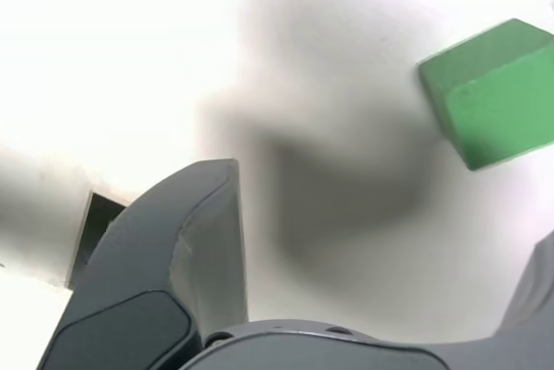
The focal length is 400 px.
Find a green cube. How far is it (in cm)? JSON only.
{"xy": [494, 86], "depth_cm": 14.7}
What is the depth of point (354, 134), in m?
0.207
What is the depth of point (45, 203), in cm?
26.8
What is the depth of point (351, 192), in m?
0.227
